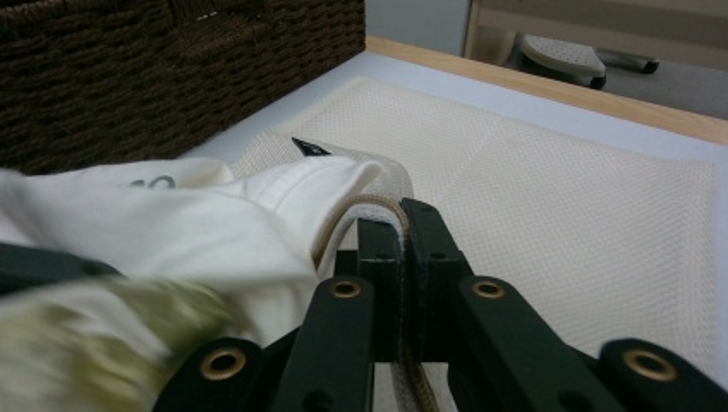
How far does the camera sit from the spot at x=48, y=119? -> 0.218 metres
Which is more close to camera, the spot at x=189, y=157 or the garment located at x=215, y=224? -> The garment located at x=215, y=224
Of the two, the spot at x=411, y=146 and the spot at x=325, y=248, which one is farther back? -> The spot at x=411, y=146
What's the camera's distance to the spot at x=268, y=316? -> 0.107 metres
i need the depth for the spot at x=490, y=52 -> 1.515 metres
distance camera the spot at x=246, y=224 -> 0.128 metres
How far from the spot at x=189, y=157 is the garment located at x=215, y=224? -> 0.190 metres
